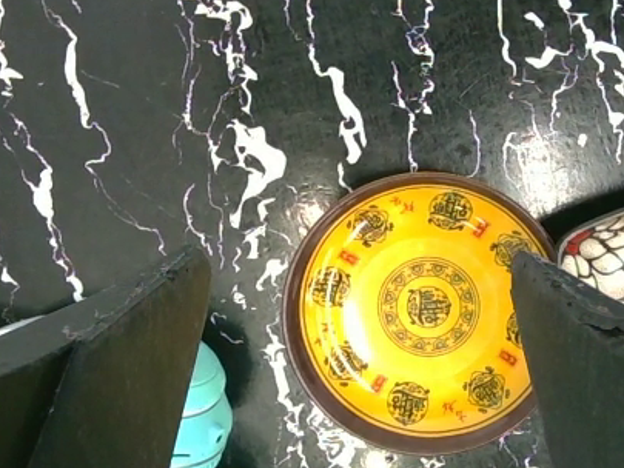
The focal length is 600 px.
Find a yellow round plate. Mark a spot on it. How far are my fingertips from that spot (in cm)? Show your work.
Where the fingertips would meet: at (362, 260), depth ≈ 14.9 cm
Yellow round plate: at (404, 345), depth ≈ 32.8 cm
Ahead = object depth - fingertip depth = 32.8 - 14.9 = 17.9 cm
Right of the fingertips ≈ 2.0 cm
Down from the fingertips ≈ 7.0 cm
Total distance = sqrt(ahead^2 + right^2 + down^2) = sqrt(17.9^2 + 2.0^2 + 7.0^2) = 19.3 cm
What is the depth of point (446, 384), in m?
0.328
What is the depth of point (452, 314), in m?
0.326
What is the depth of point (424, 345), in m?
0.328
